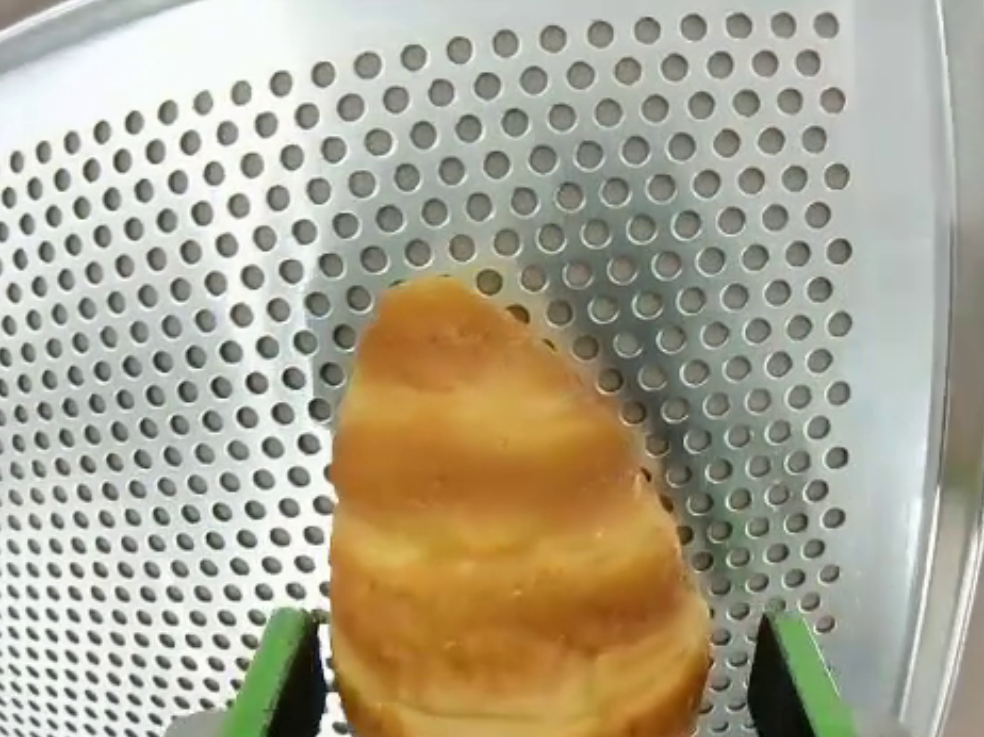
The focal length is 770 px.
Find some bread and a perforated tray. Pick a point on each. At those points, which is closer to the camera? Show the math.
Bread: pixel (495, 522), depth ≈ 11.4 cm
Perforated tray: pixel (64, 312), depth ≈ 14.4 cm
Compare the depths: 11.4 < 14.4
Closer: bread
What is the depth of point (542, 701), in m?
0.114
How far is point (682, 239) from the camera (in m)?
0.134
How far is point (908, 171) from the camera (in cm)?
12.7
